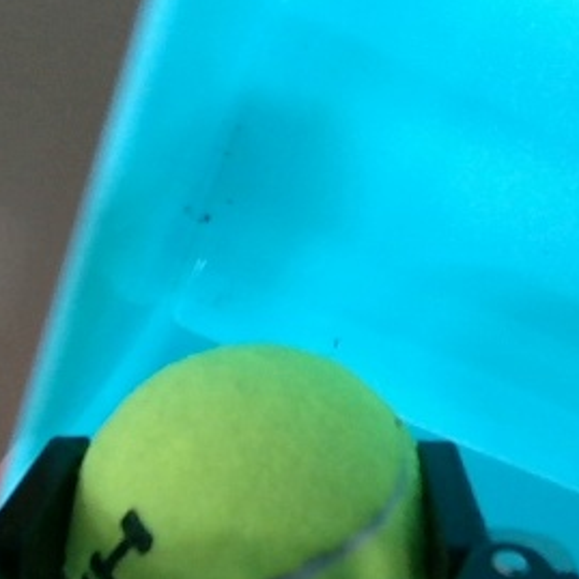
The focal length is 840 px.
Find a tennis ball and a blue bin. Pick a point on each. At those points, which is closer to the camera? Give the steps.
Tennis ball: pixel (248, 528), depth ≈ 12.5 cm
Blue bin: pixel (558, 95), depth ≈ 22.1 cm
Compare the depths: 12.5 < 22.1
Closer: tennis ball
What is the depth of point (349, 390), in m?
0.146
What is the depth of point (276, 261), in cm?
25.4
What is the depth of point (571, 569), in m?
0.250
